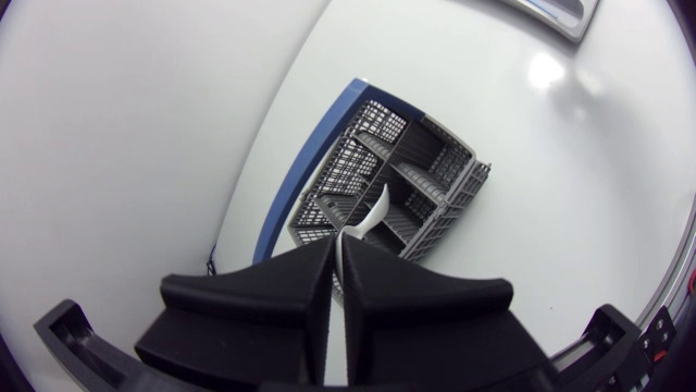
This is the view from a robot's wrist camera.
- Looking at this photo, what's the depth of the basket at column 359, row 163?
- 0.345 m from the camera.
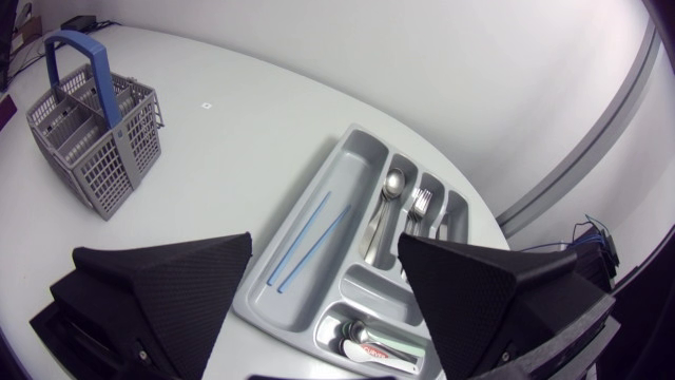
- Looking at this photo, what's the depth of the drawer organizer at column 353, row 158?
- 0.450 m from the camera.
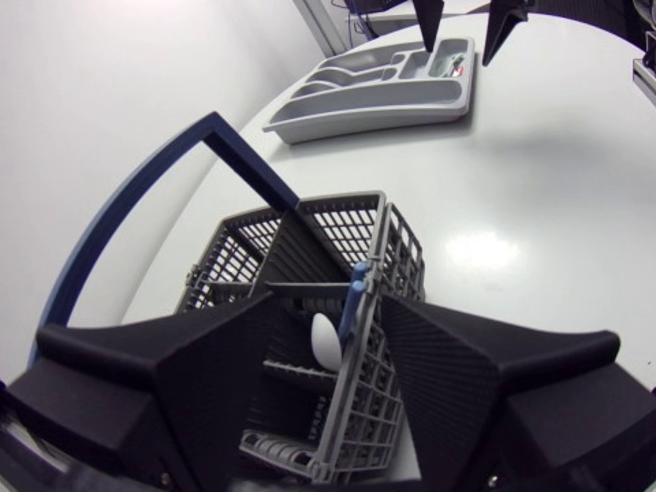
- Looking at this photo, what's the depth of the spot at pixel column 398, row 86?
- 0.428 m from the camera.
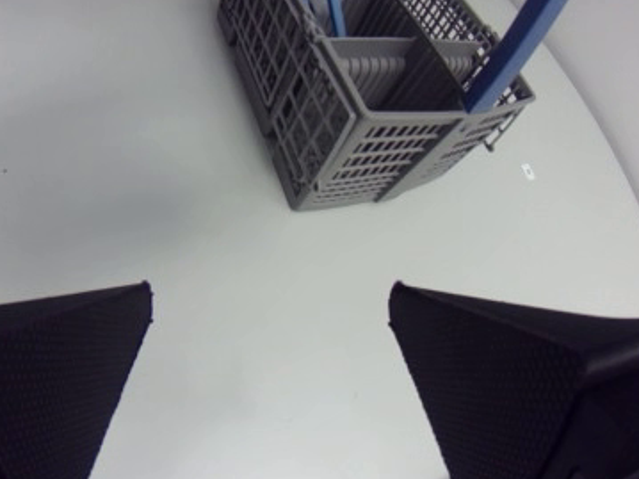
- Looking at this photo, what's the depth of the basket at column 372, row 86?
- 0.242 m from the camera.
